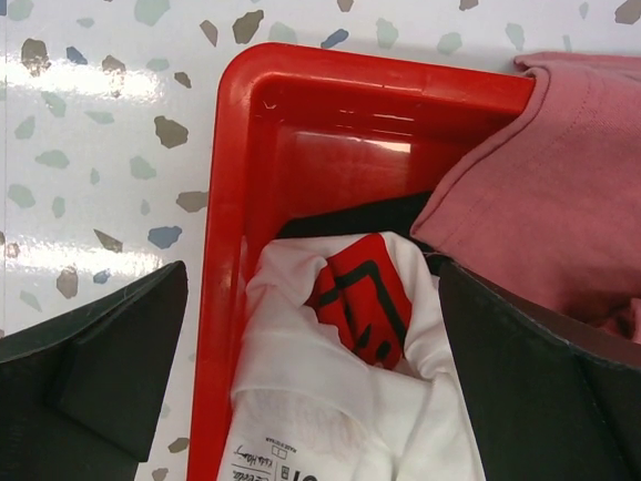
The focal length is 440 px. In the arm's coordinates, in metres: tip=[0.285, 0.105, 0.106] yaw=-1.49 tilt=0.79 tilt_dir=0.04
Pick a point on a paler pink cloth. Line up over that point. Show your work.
Paler pink cloth: pixel (549, 210)
Where the gripper would land: (306, 243)
Offset right in the picture ≈ 0.115 m
Offset up in the picture ≈ 0.019 m
Picture right, in the arm's axes = (cos(yaw), sin(yaw)) = (cos(-1.49), sin(-1.49)) = (0.081, -0.997)
Picture up, in the arm's axes = (-sin(yaw), cos(yaw)) = (0.997, 0.081)
Move = offset right * picture right + offset up * picture up = 0.115 * (0.081, -0.997) + 0.019 * (0.997, 0.081) = (0.028, -0.113) m
Target = tip + move = (0.285, 0.105) + (0.028, -0.113) = (0.313, -0.008) m
Distance to move = sqrt(0.028^2 + (-0.113)^2) = 0.116 m
Lined up before the move (within 0.02 m)? 0.116 >= 0.02, so no
